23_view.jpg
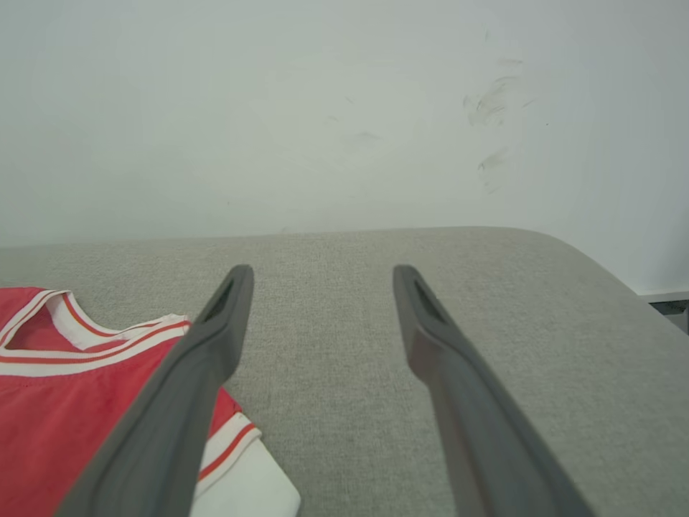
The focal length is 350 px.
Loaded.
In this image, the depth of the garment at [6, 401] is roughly 156 millimetres.
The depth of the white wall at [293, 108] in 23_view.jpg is 515 millimetres.
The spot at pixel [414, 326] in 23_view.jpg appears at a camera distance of 87 millimetres.
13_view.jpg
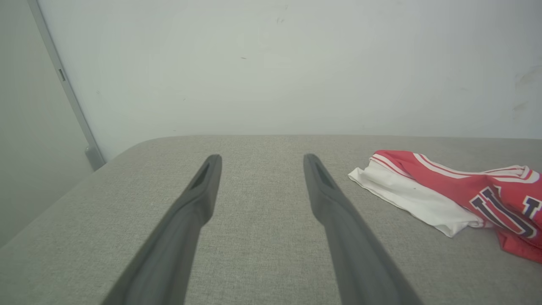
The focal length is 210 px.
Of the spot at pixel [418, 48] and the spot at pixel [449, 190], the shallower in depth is the spot at pixel [449, 190].
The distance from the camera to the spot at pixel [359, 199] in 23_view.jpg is 600 millimetres.
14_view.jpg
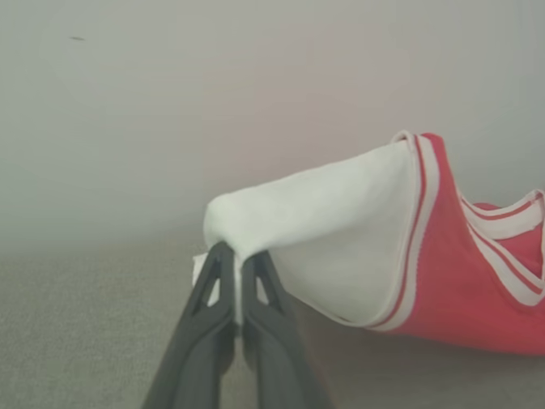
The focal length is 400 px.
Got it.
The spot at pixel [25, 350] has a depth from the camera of 268 millimetres.
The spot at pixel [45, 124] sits 460 millimetres from the camera.
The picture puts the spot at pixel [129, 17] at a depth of 425 millimetres.
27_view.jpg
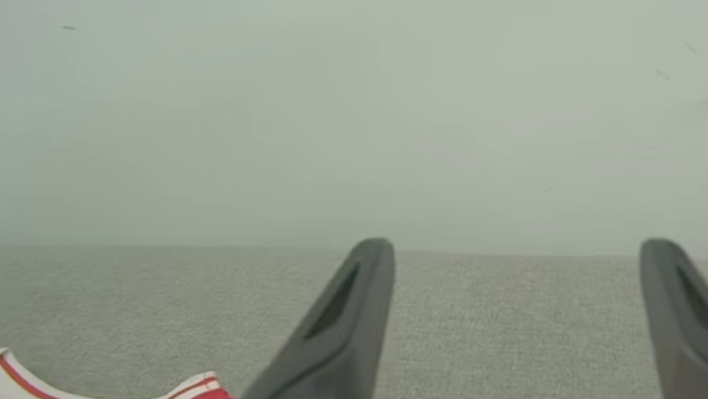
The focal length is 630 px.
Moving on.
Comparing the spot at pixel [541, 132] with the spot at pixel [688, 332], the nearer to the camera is the spot at pixel [688, 332].
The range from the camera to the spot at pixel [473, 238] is 665 millimetres.
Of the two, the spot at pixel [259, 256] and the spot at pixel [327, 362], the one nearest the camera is the spot at pixel [327, 362].
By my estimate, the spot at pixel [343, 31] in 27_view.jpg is 626 millimetres from the camera.
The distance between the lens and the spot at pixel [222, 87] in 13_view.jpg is 651 millimetres.
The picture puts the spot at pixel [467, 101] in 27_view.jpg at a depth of 609 millimetres.
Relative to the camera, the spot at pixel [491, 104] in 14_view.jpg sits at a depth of 558 millimetres.
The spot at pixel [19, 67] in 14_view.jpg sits 426 millimetres from the camera.
